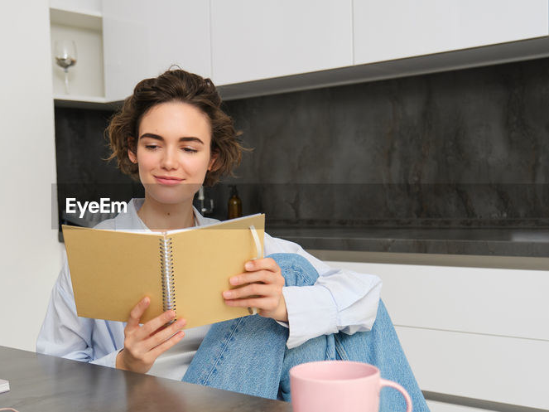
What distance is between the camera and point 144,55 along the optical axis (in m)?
2.82

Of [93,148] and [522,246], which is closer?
[522,246]

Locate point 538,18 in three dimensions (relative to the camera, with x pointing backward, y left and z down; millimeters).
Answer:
(-2007, -709, -505)

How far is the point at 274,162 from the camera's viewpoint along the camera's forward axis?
3.04 meters

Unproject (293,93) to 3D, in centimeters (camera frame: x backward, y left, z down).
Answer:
(-295, -8, -46)

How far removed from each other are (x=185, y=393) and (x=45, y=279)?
1.99 metres

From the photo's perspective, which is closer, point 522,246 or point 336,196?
point 522,246

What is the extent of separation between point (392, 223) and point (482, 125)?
0.48 metres

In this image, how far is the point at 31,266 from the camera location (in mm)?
2612

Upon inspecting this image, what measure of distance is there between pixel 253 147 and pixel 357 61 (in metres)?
0.86

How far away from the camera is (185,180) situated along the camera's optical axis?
1233 millimetres

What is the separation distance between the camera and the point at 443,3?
2147 mm

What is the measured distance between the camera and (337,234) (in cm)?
233

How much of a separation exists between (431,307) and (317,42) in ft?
3.10

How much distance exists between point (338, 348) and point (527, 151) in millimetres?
1557

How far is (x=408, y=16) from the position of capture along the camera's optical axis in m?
2.21

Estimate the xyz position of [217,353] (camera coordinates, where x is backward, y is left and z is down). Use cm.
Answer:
(-102, 8, 21)

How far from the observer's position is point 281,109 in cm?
299

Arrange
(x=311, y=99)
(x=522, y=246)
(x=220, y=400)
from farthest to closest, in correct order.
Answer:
(x=311, y=99) → (x=522, y=246) → (x=220, y=400)

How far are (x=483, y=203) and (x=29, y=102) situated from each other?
1.67 m

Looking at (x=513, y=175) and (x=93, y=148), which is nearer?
(x=513, y=175)

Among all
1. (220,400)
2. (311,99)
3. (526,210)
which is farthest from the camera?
(311,99)

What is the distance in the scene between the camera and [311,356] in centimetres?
108
